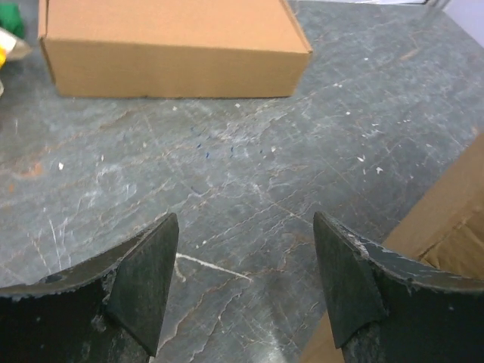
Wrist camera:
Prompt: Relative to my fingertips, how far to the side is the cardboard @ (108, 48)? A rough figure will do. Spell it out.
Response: twelve centimetres to the left

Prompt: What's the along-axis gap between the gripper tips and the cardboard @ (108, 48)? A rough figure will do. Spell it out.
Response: seventeen centimetres

